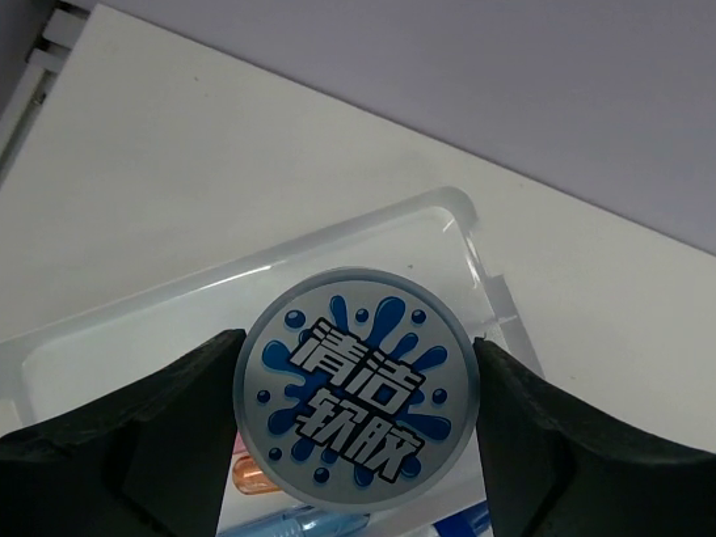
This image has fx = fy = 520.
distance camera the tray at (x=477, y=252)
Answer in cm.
Roughly 30.1 centimetres
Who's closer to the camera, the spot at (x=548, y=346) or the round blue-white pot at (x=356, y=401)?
The round blue-white pot at (x=356, y=401)
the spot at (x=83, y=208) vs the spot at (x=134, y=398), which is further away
The spot at (x=83, y=208)
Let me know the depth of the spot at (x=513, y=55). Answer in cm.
Roughly 22.1 centimetres
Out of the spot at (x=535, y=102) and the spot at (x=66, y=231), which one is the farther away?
The spot at (x=66, y=231)
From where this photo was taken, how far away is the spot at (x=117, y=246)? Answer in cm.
Roughly 29.7 centimetres
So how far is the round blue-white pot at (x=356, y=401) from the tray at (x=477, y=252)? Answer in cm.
Roughly 18.9 centimetres
